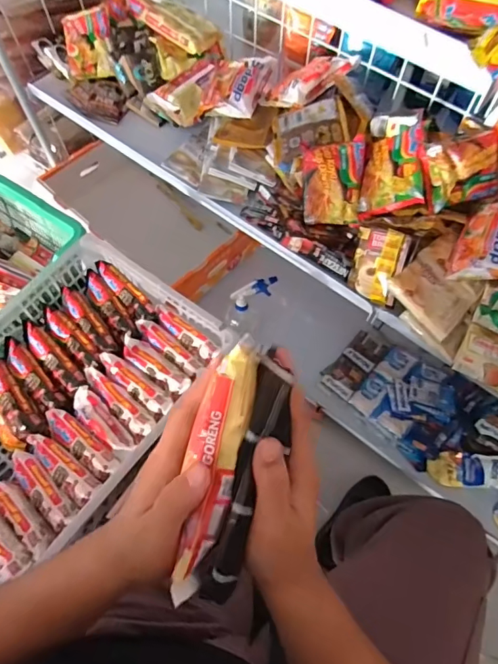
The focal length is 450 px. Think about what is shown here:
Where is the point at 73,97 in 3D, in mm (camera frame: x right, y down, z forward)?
(-358, -479, 914)

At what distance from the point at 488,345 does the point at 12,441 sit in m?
0.71

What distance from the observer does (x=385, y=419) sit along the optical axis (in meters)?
1.00

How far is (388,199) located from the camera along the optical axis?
26.60 inches

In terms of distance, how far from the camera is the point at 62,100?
3.166ft

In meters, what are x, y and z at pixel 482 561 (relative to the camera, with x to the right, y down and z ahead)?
(0.290, 0.286, 0.559)

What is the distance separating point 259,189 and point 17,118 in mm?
916

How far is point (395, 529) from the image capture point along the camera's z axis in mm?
625

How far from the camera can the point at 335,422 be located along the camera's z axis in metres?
1.08

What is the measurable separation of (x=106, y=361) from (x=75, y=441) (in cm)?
12.1

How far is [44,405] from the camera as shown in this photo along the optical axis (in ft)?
2.15

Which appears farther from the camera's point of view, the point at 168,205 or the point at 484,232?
the point at 168,205

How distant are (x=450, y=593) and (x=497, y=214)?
20.44 inches

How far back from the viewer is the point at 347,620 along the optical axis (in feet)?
1.02

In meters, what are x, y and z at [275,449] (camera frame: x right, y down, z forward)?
(0.016, 0.072, 0.274)

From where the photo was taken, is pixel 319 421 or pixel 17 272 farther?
pixel 319 421

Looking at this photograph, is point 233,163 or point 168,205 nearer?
point 233,163

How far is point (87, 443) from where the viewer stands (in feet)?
2.04

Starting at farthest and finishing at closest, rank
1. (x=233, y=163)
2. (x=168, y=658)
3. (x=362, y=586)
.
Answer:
(x=233, y=163) > (x=362, y=586) > (x=168, y=658)

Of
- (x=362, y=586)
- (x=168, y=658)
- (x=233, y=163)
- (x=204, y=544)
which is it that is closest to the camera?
(x=204, y=544)

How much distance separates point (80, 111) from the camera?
0.93 meters

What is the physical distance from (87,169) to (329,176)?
0.80 meters

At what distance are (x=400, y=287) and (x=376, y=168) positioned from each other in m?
0.20
